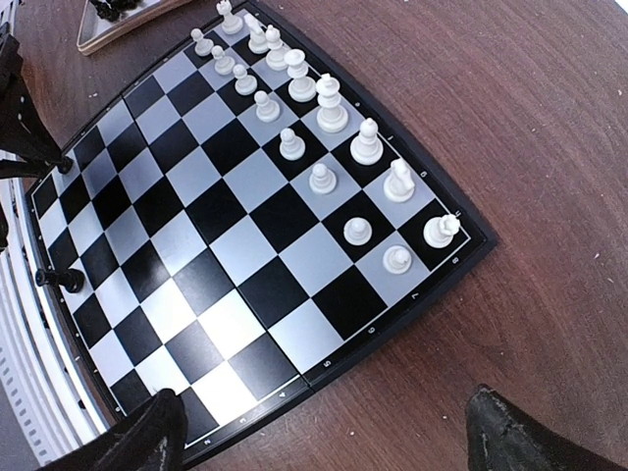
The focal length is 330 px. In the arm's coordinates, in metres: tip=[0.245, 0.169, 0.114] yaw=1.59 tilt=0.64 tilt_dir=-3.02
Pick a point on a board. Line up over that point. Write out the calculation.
Board: pixel (230, 294)
Where the gripper would land: (336, 364)
Offset right in the picture: about -0.062 m
Offset up in the picture: about 0.041 m
Picture right, in the arm's axes = (cos(yaw), sin(yaw)) = (cos(1.59), sin(1.59)) = (-0.019, 1.000)
Picture up, in the arm's axes = (-sin(yaw), cos(yaw)) = (-1.000, -0.019)
Move = offset right * picture right + offset up * picture up = -0.062 * (-0.019, 1.000) + 0.041 * (-1.000, -0.019) = (-0.040, -0.063) m
New position = tip + move = (0.245, 0.169) + (-0.040, -0.063) = (0.205, 0.106) m
Distance to move = sqrt((-0.040)^2 + (-0.063)^2) = 0.075 m
Lined up before moving (within 0.02 m)? 0.075 >= 0.02, so no
